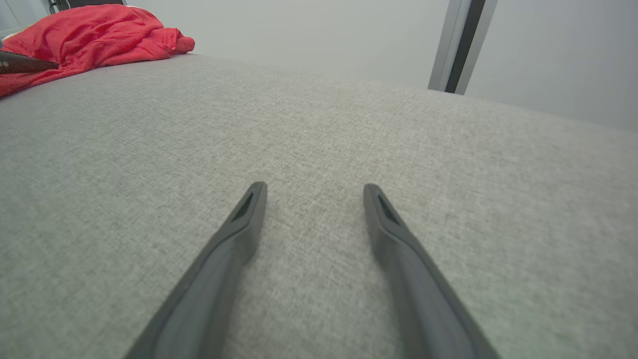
- Is it the case that the garment at [94, 34] lies farther from the camera than the grey post at [459, 45]? Answer in JSON.
- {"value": false}
- Does the surface at [416, 278] sit beyond the 2.7 centimeters mark from the camera? Answer in JSON.
- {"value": true}
- The grey post at [459, 45] from the garment at [94, 34], distance? [centimetres] Round it. Answer in JSON.
- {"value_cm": 57}
